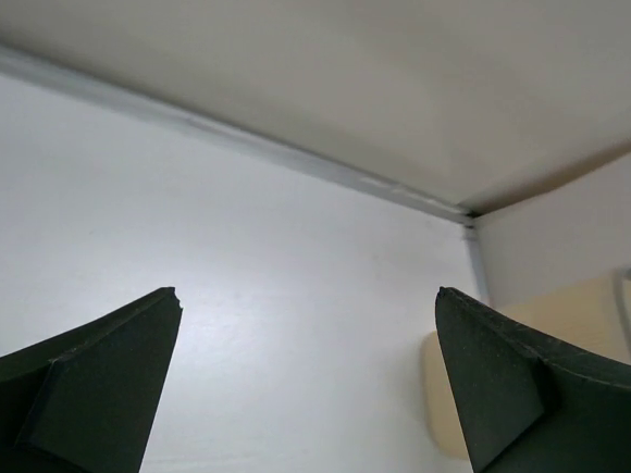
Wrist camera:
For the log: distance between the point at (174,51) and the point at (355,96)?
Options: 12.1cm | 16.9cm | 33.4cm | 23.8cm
23.8cm
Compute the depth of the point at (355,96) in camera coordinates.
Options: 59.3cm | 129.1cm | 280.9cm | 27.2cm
59.3cm
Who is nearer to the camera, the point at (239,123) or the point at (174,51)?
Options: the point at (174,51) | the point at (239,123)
the point at (174,51)
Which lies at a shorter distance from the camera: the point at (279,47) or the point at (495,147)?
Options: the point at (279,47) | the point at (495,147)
the point at (279,47)
